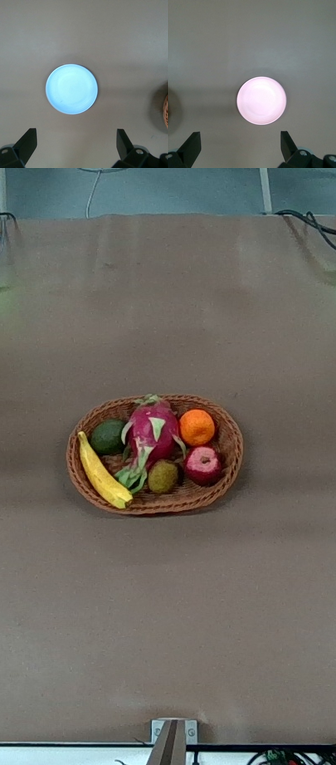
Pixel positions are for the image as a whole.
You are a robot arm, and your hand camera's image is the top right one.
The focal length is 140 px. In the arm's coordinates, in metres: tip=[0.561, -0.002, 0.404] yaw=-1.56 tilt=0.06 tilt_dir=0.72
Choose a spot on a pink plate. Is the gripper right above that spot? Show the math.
Pink plate: pixel (261, 100)
Going straight down, the gripper lands at: (250, 92)
Offset right in the image ≈ 0.048 m
Offset up in the image ≈ -0.037 m
Image right, in the arm's axes = (cos(yaw), sin(yaw)) = (cos(-1.56), sin(-1.56)) = (0.011, -1.000)
Image up, in the arm's axes = (-sin(yaw), cos(yaw)) = (1.000, 0.011)
Move = offset right × image right + offset up × image up = 0.048 × (0.011, -1.000) + (-0.037) × (1.000, 0.011) = (-0.036, -0.048) m
Target = tip + move = (0.561, -0.002) + (-0.036, -0.048) = (0.525, -0.050) m
Length of the move = √((-0.036)² + (-0.048)²) = 0.060 m
Lined up (within 0.02 m)? 0.060 ≥ 0.02, so no
